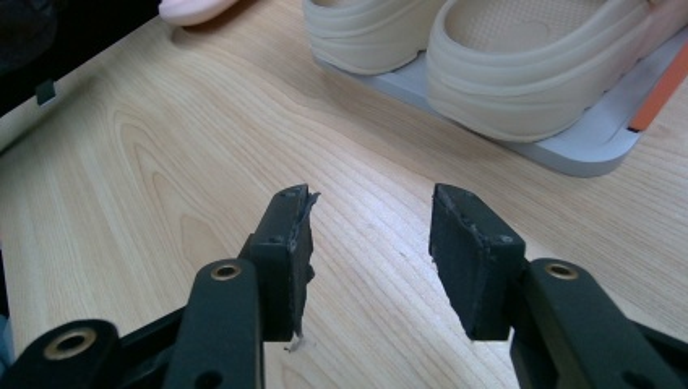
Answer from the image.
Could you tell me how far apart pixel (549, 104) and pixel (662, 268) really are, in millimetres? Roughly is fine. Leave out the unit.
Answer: 85
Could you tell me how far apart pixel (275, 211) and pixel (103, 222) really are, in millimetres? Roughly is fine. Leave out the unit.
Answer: 234
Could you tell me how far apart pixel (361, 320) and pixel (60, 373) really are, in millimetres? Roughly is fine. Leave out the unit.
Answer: 136
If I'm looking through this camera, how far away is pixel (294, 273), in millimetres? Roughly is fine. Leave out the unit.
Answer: 76
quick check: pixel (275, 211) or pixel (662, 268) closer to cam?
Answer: pixel (275, 211)
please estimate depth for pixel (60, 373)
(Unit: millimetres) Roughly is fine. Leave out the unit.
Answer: 49
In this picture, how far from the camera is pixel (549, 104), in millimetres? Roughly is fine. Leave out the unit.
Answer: 164
